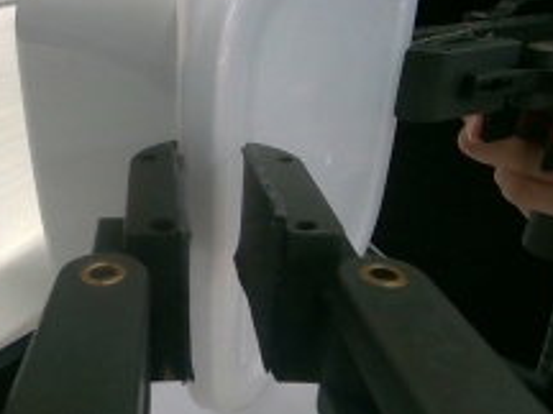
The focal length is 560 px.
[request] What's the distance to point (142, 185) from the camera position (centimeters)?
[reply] About 9.4 centimeters from the camera.
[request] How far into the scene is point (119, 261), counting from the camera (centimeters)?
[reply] 7.3 centimeters.
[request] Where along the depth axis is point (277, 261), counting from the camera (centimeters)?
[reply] 8.3 centimeters.
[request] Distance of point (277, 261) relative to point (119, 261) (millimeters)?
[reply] I get 23 millimeters.
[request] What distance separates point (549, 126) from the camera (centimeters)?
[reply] 25.1 centimeters from the camera.
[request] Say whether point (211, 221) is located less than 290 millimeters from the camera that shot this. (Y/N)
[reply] Y
